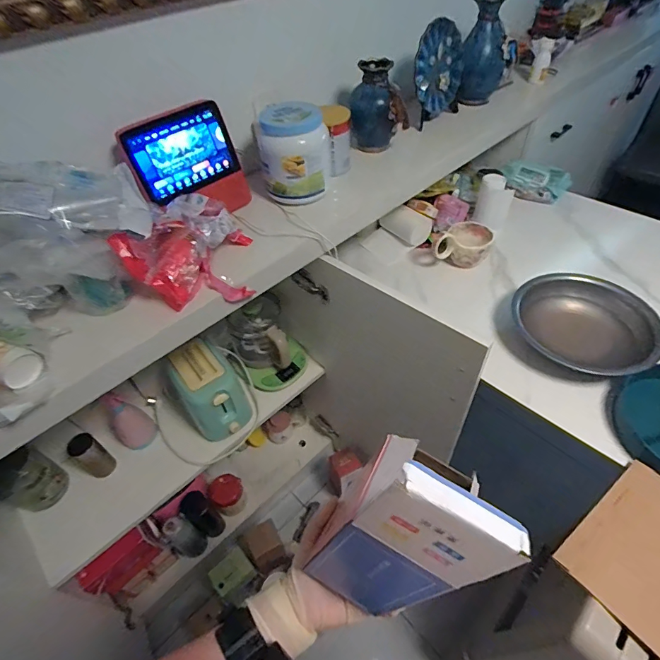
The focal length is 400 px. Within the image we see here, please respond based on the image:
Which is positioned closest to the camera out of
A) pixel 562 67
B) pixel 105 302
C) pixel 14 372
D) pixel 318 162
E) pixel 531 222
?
pixel 14 372

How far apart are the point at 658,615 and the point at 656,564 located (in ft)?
0.22

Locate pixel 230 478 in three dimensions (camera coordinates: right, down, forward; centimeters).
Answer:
(-33.3, 49.5, 134.0)

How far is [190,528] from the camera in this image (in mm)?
1224

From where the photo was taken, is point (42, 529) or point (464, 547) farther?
point (42, 529)

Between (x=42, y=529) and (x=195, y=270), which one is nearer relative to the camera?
(x=195, y=270)

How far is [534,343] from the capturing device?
33.20 inches

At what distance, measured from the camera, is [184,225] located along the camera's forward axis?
63.5 centimetres

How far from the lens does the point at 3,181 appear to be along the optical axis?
61.8 cm

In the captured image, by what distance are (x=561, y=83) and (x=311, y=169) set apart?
114.7 cm

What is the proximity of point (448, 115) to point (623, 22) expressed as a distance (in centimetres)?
149.6

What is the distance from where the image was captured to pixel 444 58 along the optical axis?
1.06 m

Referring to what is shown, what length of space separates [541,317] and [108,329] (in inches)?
35.00

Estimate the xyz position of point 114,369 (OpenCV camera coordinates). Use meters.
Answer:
(-0.331, 0.061, 0.616)

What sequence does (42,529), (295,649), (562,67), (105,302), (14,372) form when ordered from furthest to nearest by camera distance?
(562,67) → (42,529) → (105,302) → (14,372) → (295,649)

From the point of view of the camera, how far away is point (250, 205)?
0.86 meters

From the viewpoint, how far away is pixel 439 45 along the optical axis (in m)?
1.03

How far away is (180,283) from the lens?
64.9 cm

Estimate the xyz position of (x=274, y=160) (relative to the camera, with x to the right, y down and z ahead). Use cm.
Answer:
(-11.0, -33.5, 79.7)

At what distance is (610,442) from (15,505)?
1.26 m

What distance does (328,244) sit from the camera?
0.83 metres

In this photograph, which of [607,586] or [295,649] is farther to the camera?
[607,586]

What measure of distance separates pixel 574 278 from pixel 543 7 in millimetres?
1334
